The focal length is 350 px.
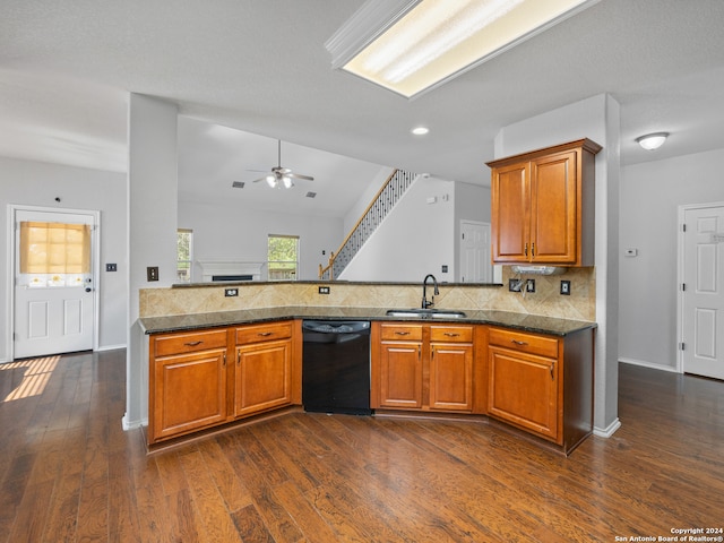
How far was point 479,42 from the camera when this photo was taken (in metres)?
2.24

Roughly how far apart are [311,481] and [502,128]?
348 centimetres

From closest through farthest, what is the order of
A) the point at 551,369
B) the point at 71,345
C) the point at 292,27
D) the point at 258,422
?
the point at 292,27
the point at 551,369
the point at 258,422
the point at 71,345

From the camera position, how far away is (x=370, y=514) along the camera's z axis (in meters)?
1.92

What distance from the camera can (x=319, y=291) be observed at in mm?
3771

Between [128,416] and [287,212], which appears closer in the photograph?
[128,416]

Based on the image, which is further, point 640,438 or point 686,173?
point 686,173

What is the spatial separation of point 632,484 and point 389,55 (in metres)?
3.16

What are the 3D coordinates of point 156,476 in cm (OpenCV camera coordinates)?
(-131, 131, 226)

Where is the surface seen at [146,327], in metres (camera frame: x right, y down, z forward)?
(-1.59, 0.41, 2.61)

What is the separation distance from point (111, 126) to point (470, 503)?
4601 millimetres

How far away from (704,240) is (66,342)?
8504 mm

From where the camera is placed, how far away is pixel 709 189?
4.21m

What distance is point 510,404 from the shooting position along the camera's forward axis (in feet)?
9.25

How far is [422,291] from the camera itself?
367cm

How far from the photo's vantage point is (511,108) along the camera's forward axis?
3092 mm

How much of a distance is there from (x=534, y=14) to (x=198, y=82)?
2.34 meters

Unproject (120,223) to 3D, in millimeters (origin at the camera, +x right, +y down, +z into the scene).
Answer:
(-3698, -736, 5430)

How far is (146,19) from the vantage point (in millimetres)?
2035

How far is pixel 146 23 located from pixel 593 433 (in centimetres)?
424

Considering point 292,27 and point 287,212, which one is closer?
point 292,27

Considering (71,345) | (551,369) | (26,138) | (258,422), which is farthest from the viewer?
(71,345)

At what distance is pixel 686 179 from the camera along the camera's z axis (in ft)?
14.3
